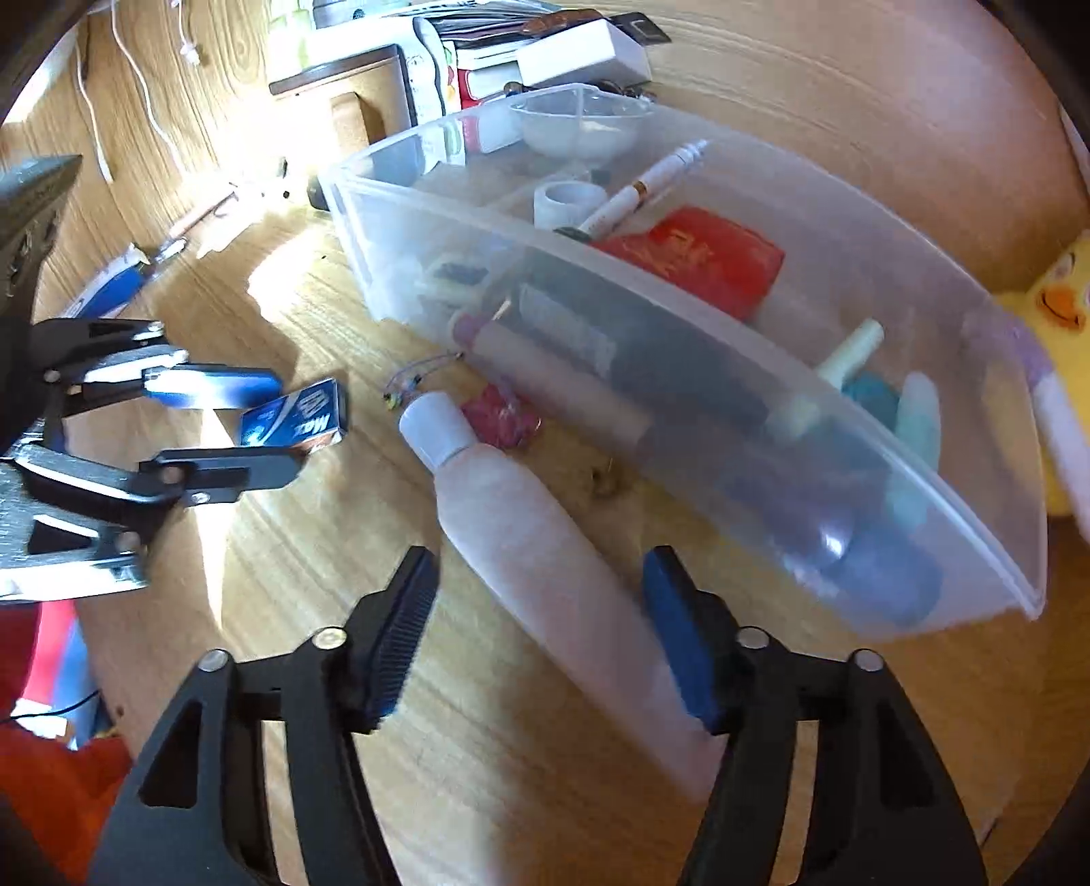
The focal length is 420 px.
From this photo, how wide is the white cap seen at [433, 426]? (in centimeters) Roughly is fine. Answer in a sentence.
To fit around the white cap seen at [433, 426], the fingers should spread 2 centimeters.

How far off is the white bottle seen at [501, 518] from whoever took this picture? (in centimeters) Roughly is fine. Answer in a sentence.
In this image, the depth of the white bottle seen at [501, 518] is roughly 11 centimeters.

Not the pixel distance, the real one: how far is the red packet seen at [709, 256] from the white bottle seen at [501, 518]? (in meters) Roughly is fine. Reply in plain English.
Straight-line distance, the red packet seen at [709, 256] to the white bottle seen at [501, 518]: 0.13 meters.

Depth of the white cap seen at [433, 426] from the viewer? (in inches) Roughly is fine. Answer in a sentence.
From the viewpoint of this photo, the white cap seen at [433, 426] is 5 inches away.

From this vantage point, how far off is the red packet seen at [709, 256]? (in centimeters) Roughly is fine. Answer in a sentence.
Seen from the camera, the red packet seen at [709, 256] lies at a depth of 14 centimeters.

